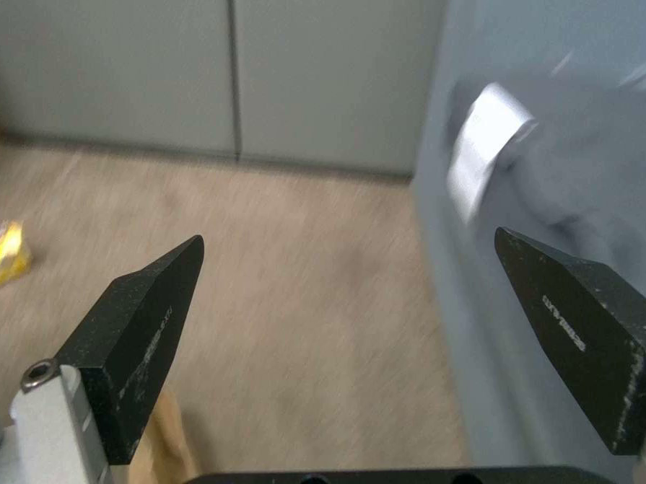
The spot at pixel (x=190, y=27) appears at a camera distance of 66.7cm.
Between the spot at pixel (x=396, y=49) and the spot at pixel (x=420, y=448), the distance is 52.8cm.
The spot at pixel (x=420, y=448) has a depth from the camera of 44.5cm.
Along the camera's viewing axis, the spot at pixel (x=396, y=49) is 67.4cm out.
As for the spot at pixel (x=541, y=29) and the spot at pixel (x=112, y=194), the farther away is the spot at pixel (x=112, y=194).
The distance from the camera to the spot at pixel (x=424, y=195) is 67.8cm.
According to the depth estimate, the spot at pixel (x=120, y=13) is 65.6cm from the camera.
